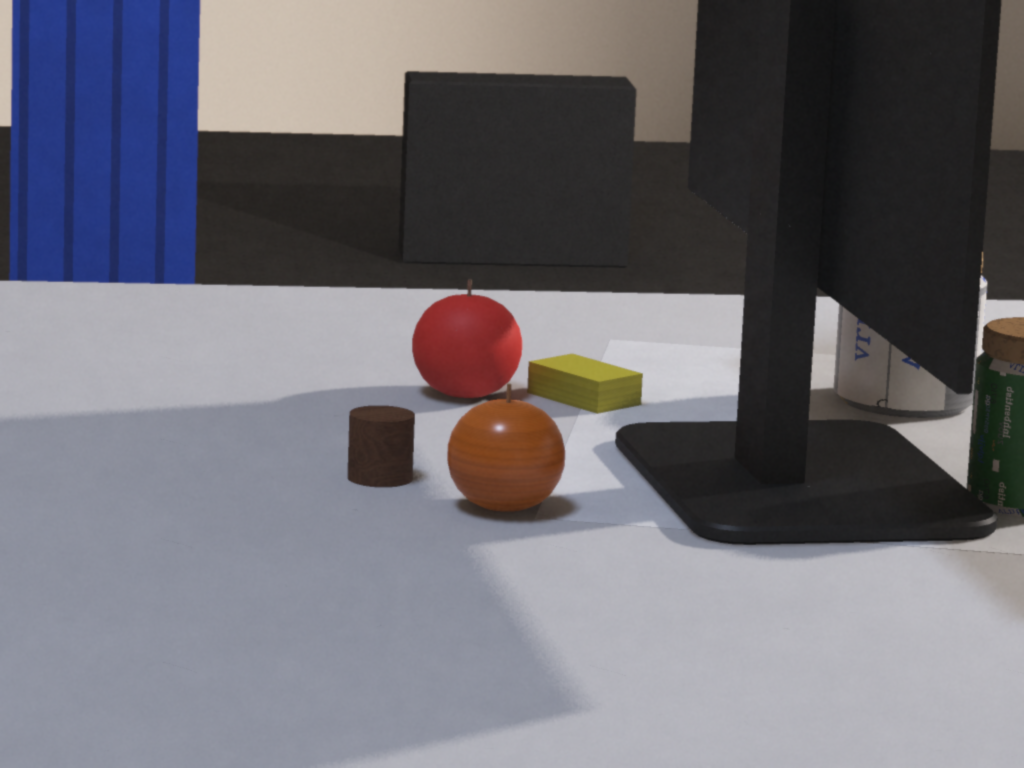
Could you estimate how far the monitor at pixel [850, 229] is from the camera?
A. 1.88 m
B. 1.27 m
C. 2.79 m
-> A
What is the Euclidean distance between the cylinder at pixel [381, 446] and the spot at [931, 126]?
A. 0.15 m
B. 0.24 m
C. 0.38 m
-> C
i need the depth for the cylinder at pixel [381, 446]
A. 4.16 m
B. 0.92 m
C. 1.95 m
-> C
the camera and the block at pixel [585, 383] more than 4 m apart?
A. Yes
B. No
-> B
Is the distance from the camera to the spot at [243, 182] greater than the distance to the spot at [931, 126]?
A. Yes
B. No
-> A
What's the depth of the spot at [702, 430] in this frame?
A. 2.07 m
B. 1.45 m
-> A
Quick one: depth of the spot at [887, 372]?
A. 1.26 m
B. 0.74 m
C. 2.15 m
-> C
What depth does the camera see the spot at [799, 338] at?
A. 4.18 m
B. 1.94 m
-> B
